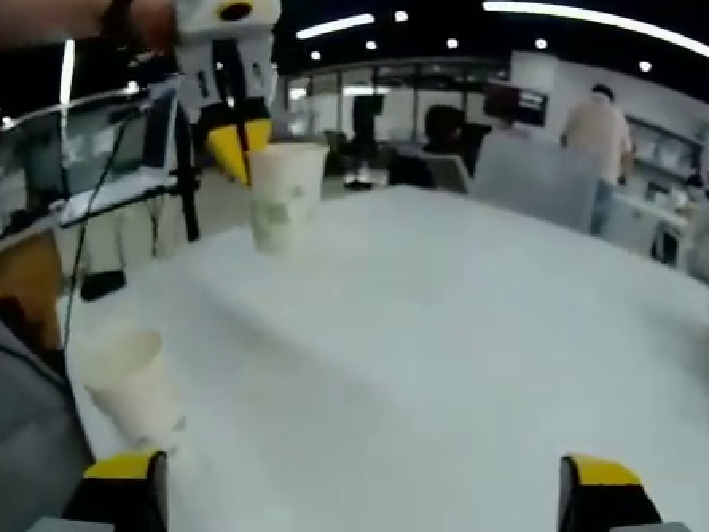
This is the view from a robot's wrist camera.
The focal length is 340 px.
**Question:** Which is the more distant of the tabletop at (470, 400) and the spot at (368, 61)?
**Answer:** spot at (368, 61)

